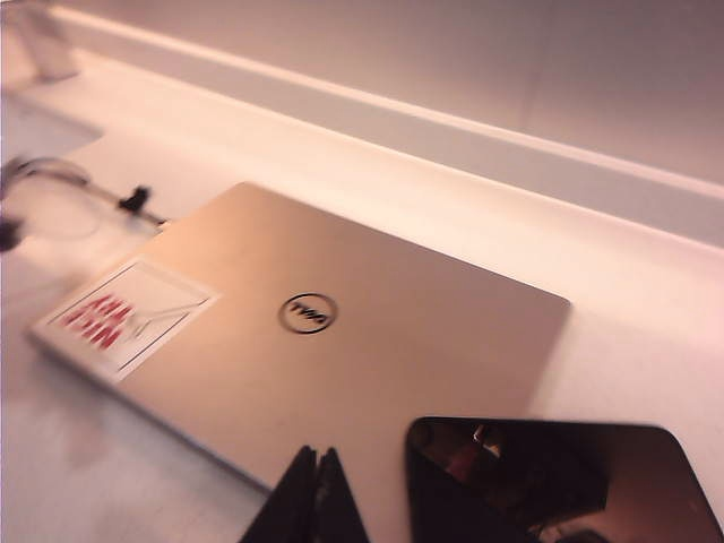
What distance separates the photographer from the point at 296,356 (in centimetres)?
33.7

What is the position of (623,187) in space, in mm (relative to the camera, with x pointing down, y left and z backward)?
(-77, -237, -481)

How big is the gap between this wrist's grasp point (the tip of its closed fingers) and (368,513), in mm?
187

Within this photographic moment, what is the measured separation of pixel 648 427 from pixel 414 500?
150 mm

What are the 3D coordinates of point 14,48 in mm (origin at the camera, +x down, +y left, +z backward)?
(-354, 565, -817)

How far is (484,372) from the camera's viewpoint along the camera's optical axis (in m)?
0.329

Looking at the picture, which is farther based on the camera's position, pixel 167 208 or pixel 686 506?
pixel 167 208

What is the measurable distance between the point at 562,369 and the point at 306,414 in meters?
0.182

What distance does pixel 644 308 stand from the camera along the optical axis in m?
0.407

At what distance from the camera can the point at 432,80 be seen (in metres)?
0.537

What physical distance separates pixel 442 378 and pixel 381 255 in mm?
128

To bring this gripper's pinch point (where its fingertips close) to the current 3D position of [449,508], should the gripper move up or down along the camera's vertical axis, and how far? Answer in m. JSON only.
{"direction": "down", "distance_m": 0.082}

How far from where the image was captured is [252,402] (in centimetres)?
31.1

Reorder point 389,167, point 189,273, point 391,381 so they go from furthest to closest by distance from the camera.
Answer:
point 389,167 → point 189,273 → point 391,381

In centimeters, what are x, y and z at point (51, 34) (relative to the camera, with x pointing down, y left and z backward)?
(-32.2, 43.4, -70.4)

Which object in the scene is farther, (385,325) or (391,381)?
(385,325)

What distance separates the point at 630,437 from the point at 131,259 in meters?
0.371

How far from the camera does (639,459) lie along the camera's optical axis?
290mm

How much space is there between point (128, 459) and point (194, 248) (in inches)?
6.83

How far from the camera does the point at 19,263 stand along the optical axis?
1.429 feet

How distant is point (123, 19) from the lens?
73.0 centimetres

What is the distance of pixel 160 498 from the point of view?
0.288m

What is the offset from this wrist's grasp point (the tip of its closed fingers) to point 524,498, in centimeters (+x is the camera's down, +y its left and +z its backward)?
(8.0, -8.9, -16.9)

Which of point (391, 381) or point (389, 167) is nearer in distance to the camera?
point (391, 381)

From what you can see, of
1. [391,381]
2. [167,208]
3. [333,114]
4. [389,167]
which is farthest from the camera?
[333,114]

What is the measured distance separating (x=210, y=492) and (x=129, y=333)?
0.126 metres

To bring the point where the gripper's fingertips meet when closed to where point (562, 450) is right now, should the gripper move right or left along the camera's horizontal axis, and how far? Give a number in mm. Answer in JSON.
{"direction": "right", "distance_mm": 116}
